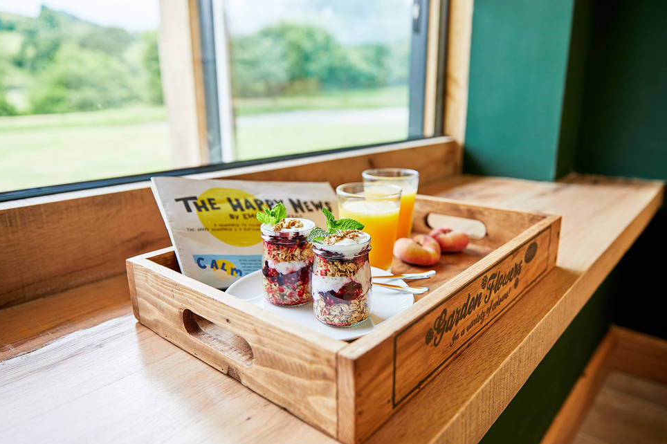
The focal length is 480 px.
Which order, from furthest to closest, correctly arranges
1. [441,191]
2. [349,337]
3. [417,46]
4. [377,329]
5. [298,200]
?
1. [417,46]
2. [441,191]
3. [298,200]
4. [349,337]
5. [377,329]

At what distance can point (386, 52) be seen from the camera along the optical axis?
10837 mm

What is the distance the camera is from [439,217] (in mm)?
1289

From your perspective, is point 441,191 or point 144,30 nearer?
point 441,191

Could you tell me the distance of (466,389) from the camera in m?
0.53

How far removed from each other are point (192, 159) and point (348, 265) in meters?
1.21

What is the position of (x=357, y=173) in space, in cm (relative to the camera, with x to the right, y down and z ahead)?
(7, -14, 142)

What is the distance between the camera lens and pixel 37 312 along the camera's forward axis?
0.78m

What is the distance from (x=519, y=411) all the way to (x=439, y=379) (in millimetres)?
810

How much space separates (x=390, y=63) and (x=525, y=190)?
9.87 meters

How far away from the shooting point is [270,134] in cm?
1032

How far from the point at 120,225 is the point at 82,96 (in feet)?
1.37

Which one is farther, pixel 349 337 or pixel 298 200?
pixel 298 200

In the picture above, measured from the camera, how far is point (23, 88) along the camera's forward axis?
6.08ft

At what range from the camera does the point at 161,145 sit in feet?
7.18

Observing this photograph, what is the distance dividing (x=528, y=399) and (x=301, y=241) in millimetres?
953

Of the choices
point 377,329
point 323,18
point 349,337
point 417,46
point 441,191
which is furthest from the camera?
point 323,18

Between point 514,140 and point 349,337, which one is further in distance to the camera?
point 514,140

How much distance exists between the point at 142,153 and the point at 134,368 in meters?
1.92

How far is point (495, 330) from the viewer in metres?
0.67

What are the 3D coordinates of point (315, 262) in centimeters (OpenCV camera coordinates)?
(-2, 5, 61)

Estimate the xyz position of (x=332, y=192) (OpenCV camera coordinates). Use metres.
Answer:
(0.00, -0.06, 0.99)

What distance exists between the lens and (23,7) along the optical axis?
1075 millimetres
